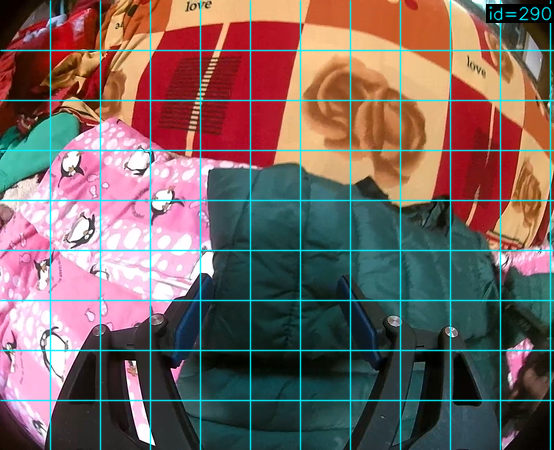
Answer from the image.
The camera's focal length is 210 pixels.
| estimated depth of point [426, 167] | 0.266 metres |
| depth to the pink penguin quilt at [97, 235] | 0.179 metres |
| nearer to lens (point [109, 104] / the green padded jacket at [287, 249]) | the green padded jacket at [287, 249] |
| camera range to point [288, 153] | 0.287 metres |
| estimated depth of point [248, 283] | 0.133 metres |
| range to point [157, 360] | 0.052 metres |
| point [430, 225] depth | 0.248 metres |
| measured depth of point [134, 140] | 0.261 metres |
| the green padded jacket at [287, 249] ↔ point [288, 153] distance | 0.178 metres |
